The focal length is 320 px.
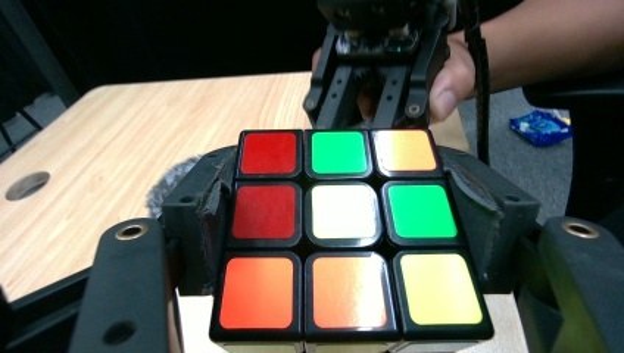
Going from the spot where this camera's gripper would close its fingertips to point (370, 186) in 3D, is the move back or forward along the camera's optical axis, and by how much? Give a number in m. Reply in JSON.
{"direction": "back", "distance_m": 0.021}

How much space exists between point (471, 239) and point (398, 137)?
0.037m

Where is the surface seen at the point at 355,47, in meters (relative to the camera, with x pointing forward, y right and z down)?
(0.188, 0.027, -0.076)

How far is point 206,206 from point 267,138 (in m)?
0.033

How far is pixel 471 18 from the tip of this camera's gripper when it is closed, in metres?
0.176

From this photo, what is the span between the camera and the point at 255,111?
0.440 m

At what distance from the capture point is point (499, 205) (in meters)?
0.074

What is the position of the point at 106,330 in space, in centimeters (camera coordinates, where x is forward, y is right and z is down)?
(4.8, -3.1, 2.4)

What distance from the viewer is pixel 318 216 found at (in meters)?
0.085

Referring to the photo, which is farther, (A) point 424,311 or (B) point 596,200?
(B) point 596,200

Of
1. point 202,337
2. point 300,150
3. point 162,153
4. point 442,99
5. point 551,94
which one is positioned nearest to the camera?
point 300,150

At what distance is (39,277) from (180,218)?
31.3 cm

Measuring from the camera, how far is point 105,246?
6.6 centimetres

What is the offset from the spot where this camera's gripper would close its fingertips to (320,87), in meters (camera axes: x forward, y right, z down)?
(0.081, -0.005, -0.060)

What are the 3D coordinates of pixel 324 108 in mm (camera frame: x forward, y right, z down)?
(187, 8, -40)

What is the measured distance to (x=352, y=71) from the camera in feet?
0.631

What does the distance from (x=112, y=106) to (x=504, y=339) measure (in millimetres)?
587

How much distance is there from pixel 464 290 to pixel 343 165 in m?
0.045

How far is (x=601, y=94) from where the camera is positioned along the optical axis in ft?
1.050

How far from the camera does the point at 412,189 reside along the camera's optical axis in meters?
0.090

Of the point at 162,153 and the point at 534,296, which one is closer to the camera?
the point at 534,296

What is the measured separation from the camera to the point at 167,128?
440 mm

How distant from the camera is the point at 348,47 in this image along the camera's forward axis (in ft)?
0.624

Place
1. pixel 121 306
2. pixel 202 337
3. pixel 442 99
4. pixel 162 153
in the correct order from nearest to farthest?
pixel 121 306
pixel 442 99
pixel 202 337
pixel 162 153

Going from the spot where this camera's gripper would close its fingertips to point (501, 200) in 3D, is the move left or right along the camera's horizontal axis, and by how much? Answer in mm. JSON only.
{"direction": "right", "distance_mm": 34}

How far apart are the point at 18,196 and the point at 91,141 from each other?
106mm

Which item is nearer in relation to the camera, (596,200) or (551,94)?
(551,94)
